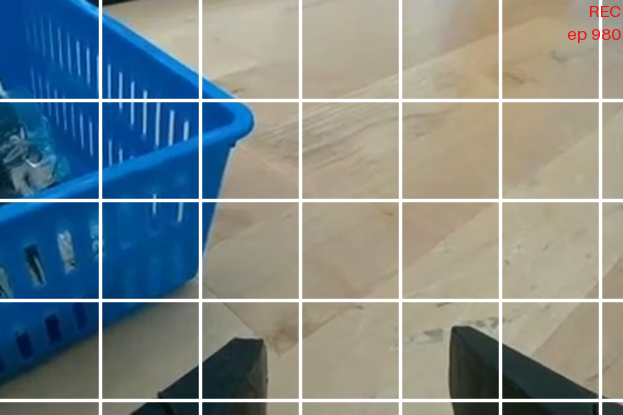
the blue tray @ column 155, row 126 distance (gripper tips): 9.5 centimeters
